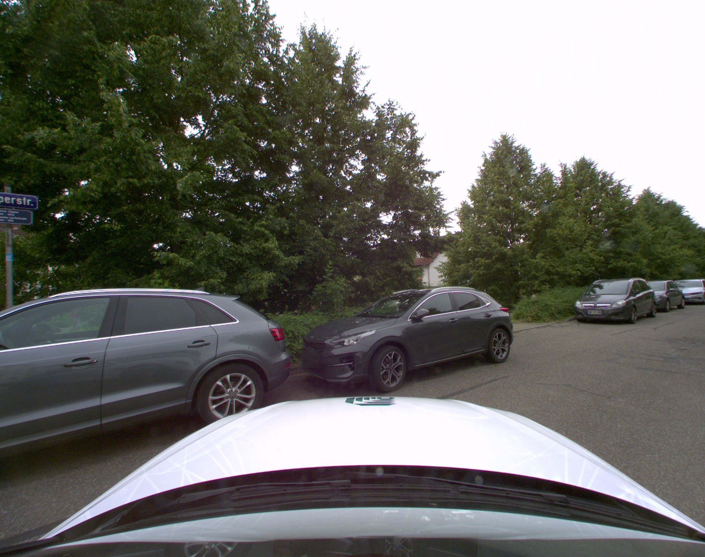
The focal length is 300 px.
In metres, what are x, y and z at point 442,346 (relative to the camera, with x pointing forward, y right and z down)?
(4.93, 1.52, 1.13)

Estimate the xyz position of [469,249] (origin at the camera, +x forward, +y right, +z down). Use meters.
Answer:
(16.05, 6.43, -1.54)

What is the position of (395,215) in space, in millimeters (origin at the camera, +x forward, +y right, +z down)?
(8975, 1322, -1849)

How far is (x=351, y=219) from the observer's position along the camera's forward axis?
381 inches

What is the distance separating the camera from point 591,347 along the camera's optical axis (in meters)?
6.43

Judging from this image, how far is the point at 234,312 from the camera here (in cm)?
368

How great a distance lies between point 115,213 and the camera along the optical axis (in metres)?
5.75

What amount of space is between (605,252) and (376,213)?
15171 mm

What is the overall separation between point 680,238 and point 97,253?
42.2 m

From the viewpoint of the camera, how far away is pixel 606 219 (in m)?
19.7

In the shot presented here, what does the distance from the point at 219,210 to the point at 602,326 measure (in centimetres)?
1247

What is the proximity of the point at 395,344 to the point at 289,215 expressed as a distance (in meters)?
6.21

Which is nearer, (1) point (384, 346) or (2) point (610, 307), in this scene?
(1) point (384, 346)

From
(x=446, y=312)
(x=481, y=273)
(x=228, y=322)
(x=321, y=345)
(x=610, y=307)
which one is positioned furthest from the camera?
(x=481, y=273)

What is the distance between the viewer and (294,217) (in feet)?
27.0

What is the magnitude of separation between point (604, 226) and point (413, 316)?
71.6 feet

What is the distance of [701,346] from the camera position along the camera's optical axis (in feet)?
20.8

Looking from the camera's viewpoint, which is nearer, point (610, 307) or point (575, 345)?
point (575, 345)

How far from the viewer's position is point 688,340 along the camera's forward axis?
7009mm

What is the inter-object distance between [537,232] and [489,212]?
2739 mm

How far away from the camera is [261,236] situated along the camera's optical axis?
7.48 meters

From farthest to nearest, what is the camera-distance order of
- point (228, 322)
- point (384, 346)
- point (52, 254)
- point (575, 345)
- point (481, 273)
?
point (481, 273) > point (52, 254) > point (575, 345) > point (384, 346) > point (228, 322)

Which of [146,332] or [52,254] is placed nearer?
[146,332]
